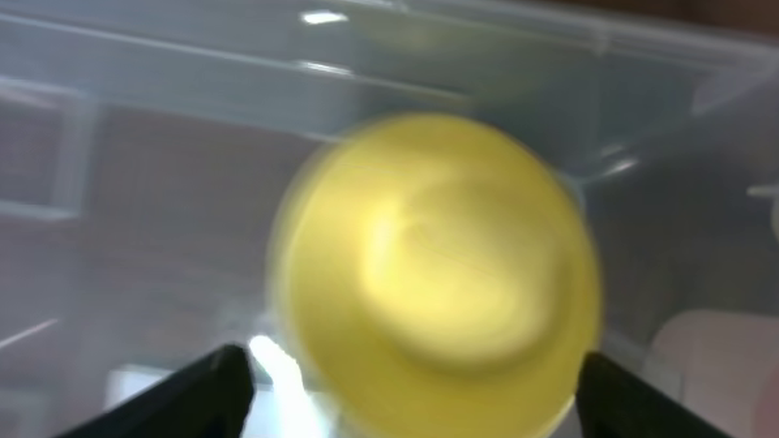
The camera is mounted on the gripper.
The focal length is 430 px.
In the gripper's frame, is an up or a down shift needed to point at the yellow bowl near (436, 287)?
down
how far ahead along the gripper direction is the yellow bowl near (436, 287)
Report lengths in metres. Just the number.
0.079
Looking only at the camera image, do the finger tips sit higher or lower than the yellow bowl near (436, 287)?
lower
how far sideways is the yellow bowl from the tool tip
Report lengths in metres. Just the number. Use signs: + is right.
0.011
